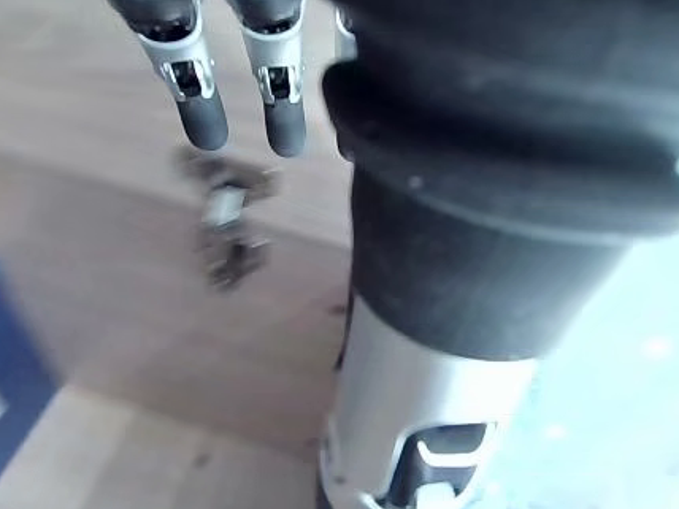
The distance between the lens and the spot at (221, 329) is 41.0 centimeters.
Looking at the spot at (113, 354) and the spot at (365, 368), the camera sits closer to the spot at (365, 368).
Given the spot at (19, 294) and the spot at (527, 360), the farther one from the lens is the spot at (19, 294).
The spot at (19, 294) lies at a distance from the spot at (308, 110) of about 36.2 centimeters.
